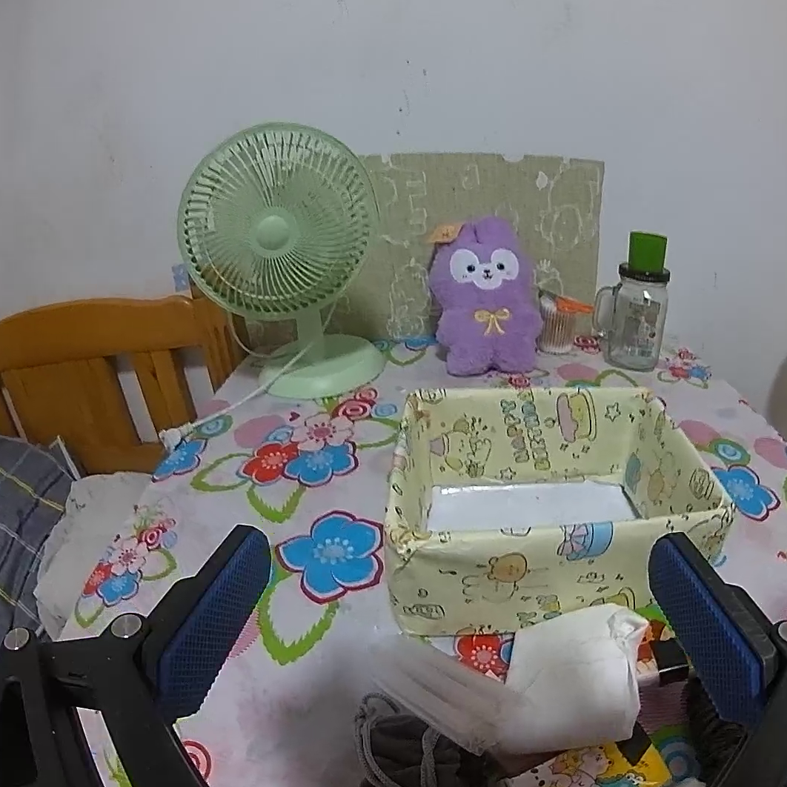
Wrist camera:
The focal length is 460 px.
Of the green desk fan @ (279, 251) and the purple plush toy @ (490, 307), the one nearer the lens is the green desk fan.
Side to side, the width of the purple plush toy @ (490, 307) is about 13.4 cm.
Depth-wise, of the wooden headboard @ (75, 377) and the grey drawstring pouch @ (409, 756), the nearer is the grey drawstring pouch.
